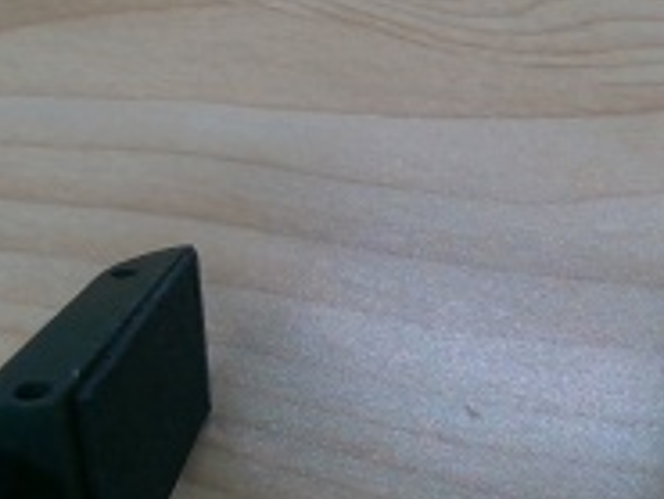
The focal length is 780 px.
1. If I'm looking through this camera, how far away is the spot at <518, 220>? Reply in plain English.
Estimated at 115 millimeters.
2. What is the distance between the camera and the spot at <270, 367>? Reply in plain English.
I'd estimate 107 millimeters.
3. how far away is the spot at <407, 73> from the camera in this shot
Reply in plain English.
Around 131 millimeters.
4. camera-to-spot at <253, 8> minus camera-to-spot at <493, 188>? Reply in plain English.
The spot at <253, 8> sits 23 millimeters further back.
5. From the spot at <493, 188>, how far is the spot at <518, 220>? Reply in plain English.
It comes to 7 millimeters.
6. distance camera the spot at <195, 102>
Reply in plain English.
The depth is 131 millimeters.
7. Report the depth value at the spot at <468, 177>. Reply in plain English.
119 millimeters from the camera.
